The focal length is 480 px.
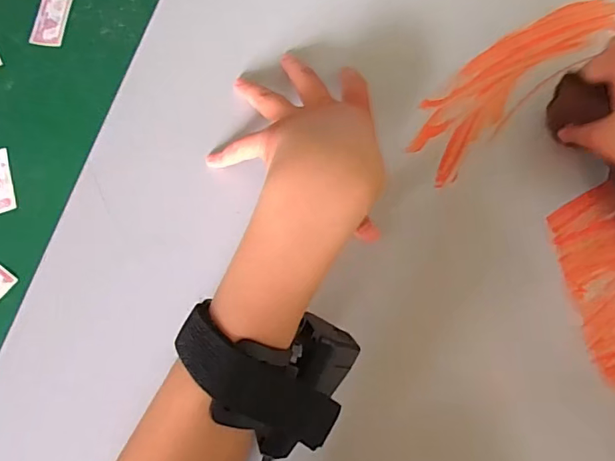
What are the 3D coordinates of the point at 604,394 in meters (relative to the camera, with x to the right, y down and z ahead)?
(0.171, 0.095, 0.289)

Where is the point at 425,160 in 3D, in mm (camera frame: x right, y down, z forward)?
(79, -48, 327)

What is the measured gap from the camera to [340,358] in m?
0.25

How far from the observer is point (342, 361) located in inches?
9.86

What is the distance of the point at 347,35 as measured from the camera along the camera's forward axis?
351 millimetres

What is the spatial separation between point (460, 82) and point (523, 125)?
52mm

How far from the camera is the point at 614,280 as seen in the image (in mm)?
310

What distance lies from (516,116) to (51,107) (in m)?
1.11

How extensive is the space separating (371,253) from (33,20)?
1222mm

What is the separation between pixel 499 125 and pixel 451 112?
0.03 meters

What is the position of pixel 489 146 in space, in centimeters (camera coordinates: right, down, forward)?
(12.3, -5.7, 33.0)

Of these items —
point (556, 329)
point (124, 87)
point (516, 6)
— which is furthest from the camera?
point (516, 6)

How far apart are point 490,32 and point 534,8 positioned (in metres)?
0.05

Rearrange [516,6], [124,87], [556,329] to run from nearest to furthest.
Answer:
[556,329]
[124,87]
[516,6]

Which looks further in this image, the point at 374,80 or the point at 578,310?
the point at 374,80

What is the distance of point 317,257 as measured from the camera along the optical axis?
204mm

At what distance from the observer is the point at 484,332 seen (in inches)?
11.74

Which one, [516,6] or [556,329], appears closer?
[556,329]

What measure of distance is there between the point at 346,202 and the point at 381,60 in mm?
183

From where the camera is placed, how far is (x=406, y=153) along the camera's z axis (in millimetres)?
327

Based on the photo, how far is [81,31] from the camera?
3.758 feet

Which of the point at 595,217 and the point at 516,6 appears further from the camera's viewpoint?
the point at 516,6

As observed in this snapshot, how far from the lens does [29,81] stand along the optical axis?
1122mm
